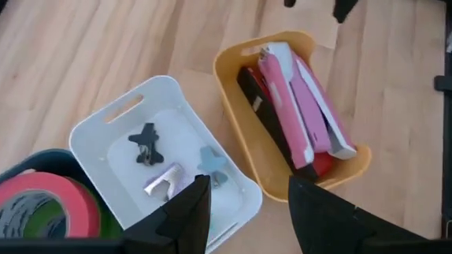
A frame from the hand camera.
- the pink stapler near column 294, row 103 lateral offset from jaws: 7 cm to the right
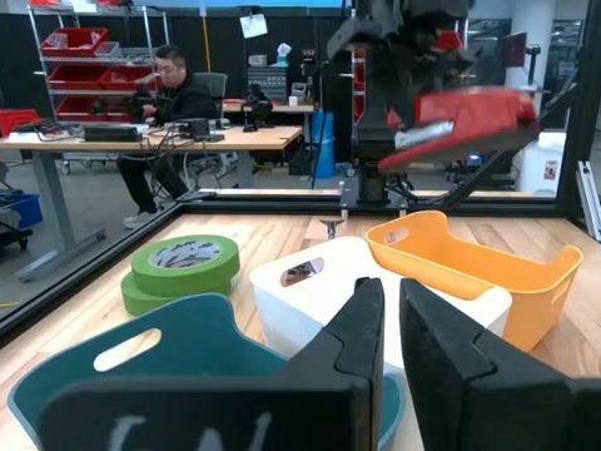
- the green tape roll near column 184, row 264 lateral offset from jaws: 20 cm to the left
